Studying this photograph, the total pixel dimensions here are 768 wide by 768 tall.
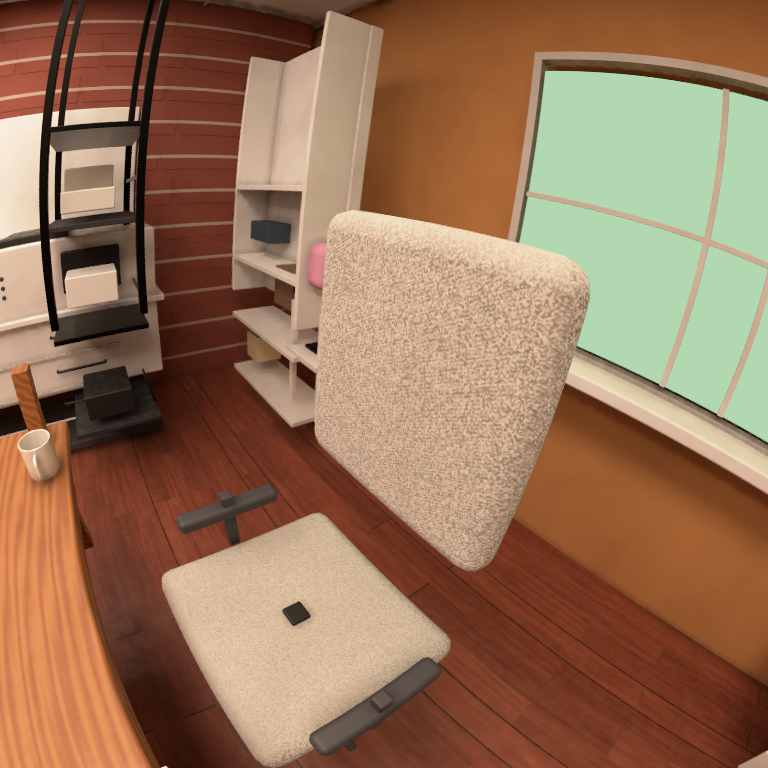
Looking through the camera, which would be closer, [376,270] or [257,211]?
[376,270]

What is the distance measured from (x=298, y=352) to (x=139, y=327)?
82.4 cm

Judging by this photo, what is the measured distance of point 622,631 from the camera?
134.2 cm

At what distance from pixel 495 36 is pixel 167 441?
296.5 centimetres

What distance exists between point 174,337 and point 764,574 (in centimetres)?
392.7

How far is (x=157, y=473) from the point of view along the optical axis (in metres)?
1.951

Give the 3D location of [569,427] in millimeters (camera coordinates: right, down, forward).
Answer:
(854, 200, 1678)

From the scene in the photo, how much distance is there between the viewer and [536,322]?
437mm

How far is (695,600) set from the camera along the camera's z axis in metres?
1.234

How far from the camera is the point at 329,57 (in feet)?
4.387

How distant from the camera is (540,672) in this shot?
3.927 ft

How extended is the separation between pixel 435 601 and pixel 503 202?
6.001 feet

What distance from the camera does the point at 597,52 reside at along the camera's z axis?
1003mm

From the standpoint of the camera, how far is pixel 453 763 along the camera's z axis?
0.869m

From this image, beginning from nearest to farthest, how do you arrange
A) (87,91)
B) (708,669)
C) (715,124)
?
(715,124), (708,669), (87,91)

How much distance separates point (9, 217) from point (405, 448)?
2.812 metres

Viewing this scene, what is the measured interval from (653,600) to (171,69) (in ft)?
14.076

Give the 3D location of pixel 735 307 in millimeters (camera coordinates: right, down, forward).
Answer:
(1198, -261, 954)

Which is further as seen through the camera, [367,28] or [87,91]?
[87,91]

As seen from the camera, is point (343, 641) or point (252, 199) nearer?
point (343, 641)

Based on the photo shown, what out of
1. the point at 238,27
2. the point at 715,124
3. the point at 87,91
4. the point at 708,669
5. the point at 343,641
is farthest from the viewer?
the point at 238,27

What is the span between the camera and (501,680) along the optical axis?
1174mm

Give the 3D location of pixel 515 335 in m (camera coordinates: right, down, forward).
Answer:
(0.161, -0.059, 0.463)
